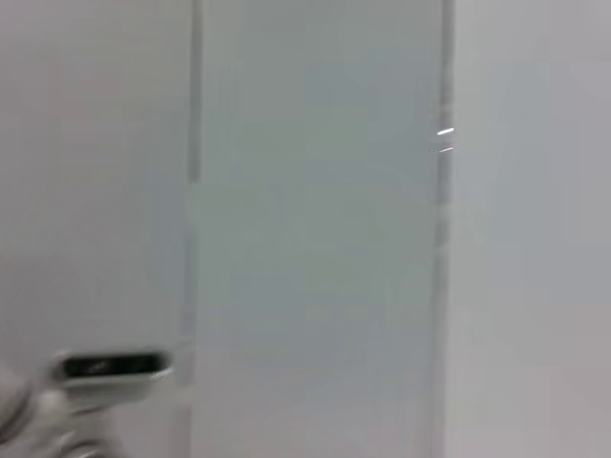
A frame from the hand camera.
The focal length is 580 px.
From the viewpoint of this photo, pixel x=348, y=139 is 84.4cm away.
From the viewpoint of this photo, pixel x=368, y=268 is 84.3cm away.
The image puts pixel x=353, y=233 at a depth of 84.3cm.
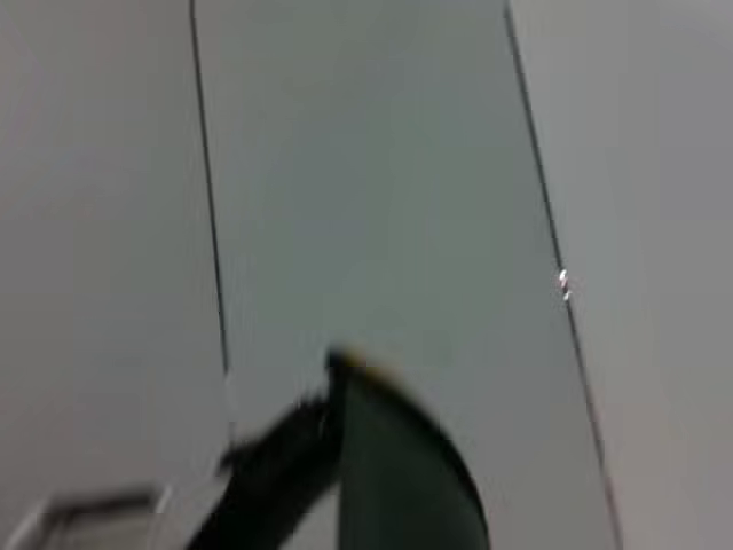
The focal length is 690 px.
From the viewpoint of this photo, pixel x=663, y=125 is 64.0cm away.
From the viewpoint of this photo, pixel x=343, y=105 is 80.2cm away.
The image puts pixel x=40, y=355 at a depth of 65.5cm.
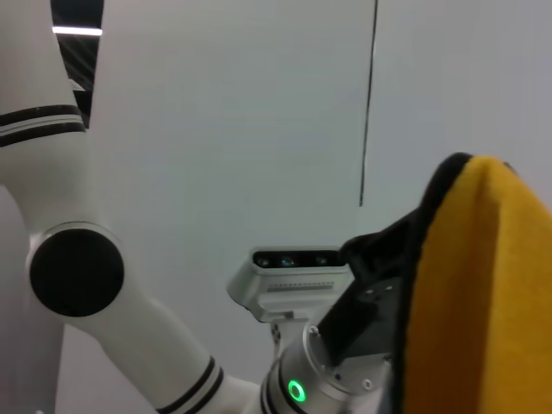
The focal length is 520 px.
From the viewpoint of this photo, pixel x=514, y=142 is 70.3cm away.
From the viewpoint of this photo, pixel x=136, y=66 is 73.0cm away.
The image puts pixel x=301, y=264 at a depth of 39.7cm.
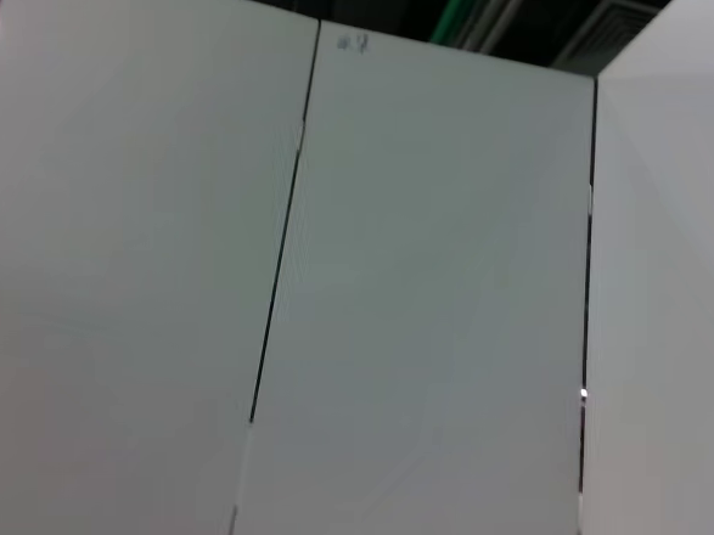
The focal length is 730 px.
From the viewpoint of this photo, pixel x=584, y=116 is 100.4cm away.
From the viewpoint of this photo, pixel x=505, y=118 is 97.6cm away.
The image puts pixel x=381, y=4 at a depth of 260.4cm.
